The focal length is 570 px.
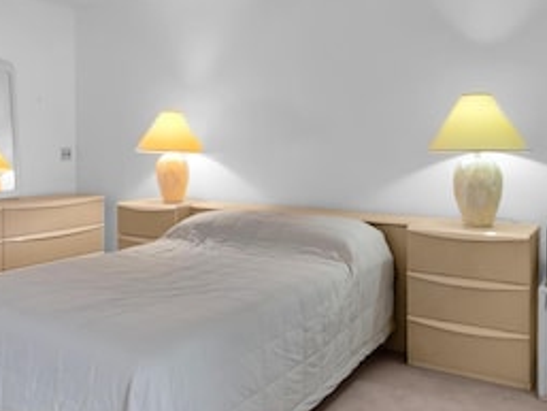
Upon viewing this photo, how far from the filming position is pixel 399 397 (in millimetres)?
2736

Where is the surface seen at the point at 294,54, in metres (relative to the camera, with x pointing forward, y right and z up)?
(3.82, 0.14, 1.04)

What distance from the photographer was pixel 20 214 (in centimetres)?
416

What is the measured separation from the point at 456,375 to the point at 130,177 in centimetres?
299

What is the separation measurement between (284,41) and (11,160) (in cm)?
243

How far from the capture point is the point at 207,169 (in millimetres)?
4313

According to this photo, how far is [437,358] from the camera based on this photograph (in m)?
3.00

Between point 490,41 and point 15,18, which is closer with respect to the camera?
point 490,41

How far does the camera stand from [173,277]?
2501 millimetres

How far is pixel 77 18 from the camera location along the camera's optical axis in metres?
4.96

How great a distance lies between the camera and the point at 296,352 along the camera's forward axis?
2270 mm

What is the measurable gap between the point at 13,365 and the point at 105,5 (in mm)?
3709

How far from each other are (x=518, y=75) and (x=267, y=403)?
223 centimetres

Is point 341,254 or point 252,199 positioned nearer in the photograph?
point 341,254

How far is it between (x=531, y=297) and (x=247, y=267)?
1.35 metres

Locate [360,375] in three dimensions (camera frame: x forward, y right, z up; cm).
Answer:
(298, 44, -87)

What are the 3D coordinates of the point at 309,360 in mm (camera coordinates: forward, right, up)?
(2367, 143, -629)

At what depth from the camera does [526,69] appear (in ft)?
10.1

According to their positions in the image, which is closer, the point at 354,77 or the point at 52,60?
the point at 354,77

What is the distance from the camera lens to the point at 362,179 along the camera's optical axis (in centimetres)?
365

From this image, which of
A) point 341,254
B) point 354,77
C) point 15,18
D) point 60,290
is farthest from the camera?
point 15,18

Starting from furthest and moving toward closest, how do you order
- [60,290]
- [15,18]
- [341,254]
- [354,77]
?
[15,18] > [354,77] > [341,254] > [60,290]

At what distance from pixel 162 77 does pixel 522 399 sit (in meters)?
3.31
